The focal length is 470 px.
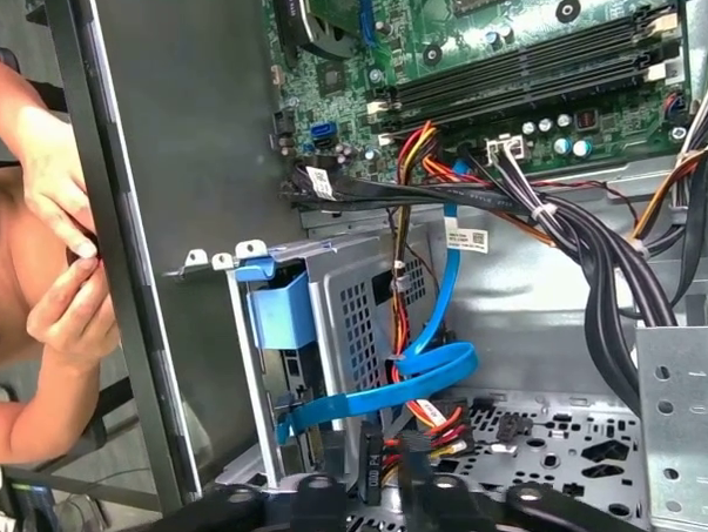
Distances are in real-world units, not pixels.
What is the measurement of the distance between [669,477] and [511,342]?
0.583 feet

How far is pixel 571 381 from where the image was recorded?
0.966 ft

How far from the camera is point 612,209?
262mm

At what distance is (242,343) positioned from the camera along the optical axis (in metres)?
0.21

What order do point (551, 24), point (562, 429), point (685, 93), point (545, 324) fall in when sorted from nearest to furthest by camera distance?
point (685, 93) → point (551, 24) → point (562, 429) → point (545, 324)

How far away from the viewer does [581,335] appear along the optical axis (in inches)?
11.28

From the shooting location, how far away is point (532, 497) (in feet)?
0.35

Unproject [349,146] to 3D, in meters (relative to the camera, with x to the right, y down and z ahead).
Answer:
(-0.003, -0.080, 0.313)

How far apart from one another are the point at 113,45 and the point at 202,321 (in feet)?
0.46

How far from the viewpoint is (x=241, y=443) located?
270 millimetres

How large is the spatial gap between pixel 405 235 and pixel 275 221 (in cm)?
10.9

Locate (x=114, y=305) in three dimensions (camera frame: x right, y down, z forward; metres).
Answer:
(-0.117, 0.019, 0.223)

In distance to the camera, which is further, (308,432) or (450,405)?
(450,405)

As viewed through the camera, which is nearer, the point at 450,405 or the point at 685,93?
the point at 685,93

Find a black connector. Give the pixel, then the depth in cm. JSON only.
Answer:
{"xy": [370, 460], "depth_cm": 15.4}

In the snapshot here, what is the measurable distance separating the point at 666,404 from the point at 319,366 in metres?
0.13

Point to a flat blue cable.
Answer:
[442,368]

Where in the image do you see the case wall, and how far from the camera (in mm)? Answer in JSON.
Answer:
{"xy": [181, 160], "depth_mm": 246}

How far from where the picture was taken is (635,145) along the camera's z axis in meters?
0.24

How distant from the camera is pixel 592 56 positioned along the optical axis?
237 mm
